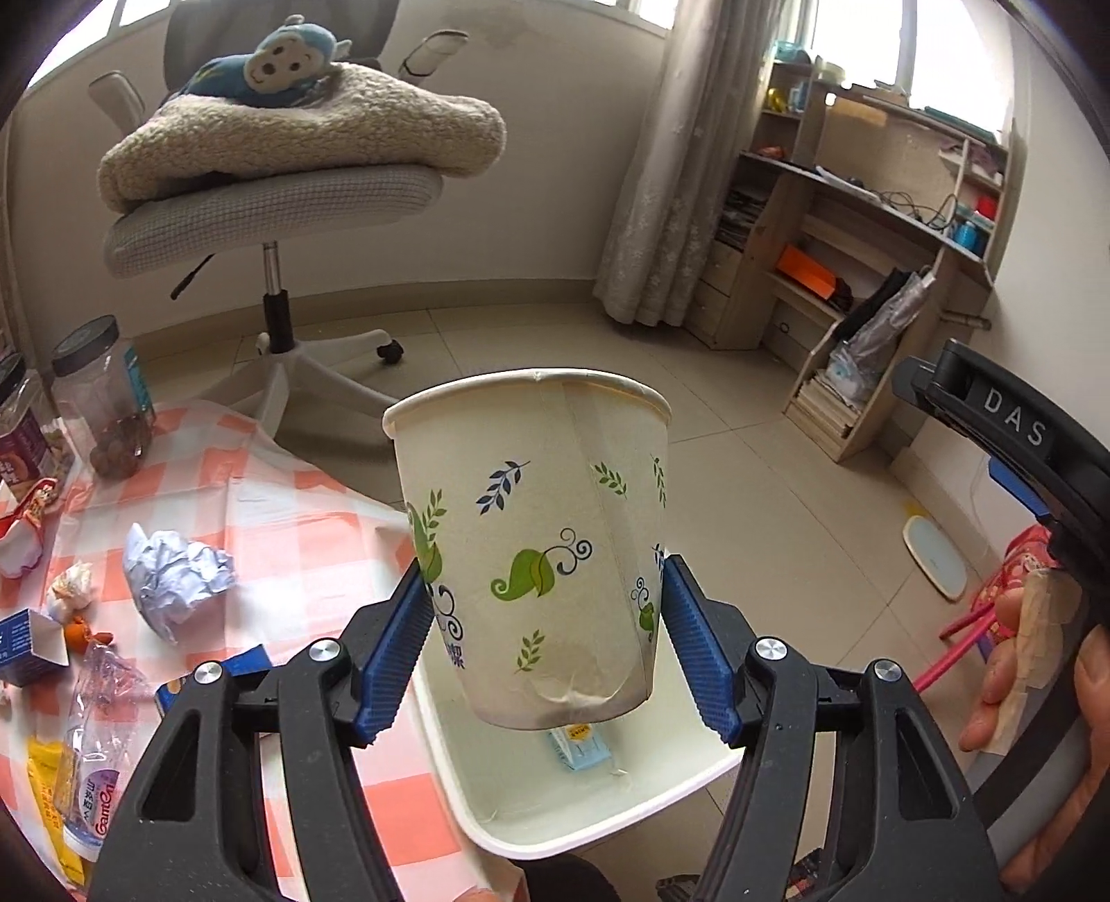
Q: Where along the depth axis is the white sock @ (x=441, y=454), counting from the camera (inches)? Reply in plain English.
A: I can't spot any white sock.
Q: Depth to the paper cup, please. (in inches) Reply in plain English.
A: The distance between the lens and the paper cup is 3.5 inches.
Q: Find the checked worktop and give the pixel.
A: (x=292, y=513)
